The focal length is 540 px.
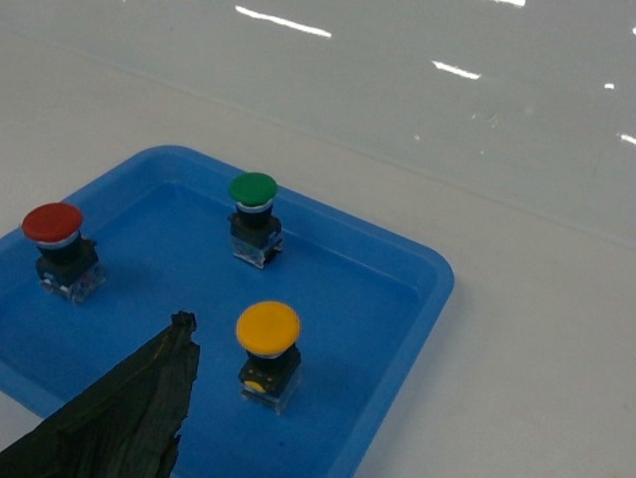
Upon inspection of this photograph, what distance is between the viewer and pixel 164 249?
48.4cm

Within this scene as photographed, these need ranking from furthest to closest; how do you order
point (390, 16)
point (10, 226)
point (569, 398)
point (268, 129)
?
point (268, 129), point (390, 16), point (10, 226), point (569, 398)

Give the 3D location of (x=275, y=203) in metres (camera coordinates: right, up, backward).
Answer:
(-0.039, 0.033, -0.500)

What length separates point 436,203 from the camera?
0.554 metres

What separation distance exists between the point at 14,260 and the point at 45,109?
0.942ft

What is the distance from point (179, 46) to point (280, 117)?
0.172m

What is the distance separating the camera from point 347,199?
55.0cm

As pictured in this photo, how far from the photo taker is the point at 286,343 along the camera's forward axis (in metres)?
0.324

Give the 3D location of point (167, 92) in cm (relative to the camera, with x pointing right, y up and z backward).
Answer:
(-19.2, 18.8, -69.7)

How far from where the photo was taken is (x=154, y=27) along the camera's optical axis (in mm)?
713

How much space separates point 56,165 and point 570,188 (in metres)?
0.534

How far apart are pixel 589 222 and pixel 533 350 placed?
0.194 meters

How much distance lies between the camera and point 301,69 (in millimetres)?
636

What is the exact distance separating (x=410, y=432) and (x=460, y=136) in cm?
33.4

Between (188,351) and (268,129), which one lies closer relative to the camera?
(188,351)

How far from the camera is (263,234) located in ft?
1.460

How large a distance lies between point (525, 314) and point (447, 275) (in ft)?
0.263

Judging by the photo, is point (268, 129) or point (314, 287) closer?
point (314, 287)

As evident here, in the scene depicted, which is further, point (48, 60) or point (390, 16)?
point (48, 60)

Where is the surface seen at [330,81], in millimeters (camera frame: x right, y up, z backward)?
(14, 185, -624)

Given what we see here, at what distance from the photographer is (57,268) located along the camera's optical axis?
41.0 cm

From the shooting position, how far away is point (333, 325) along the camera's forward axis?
0.428 meters

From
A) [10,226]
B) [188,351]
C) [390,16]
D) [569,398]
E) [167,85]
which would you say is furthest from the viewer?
[167,85]
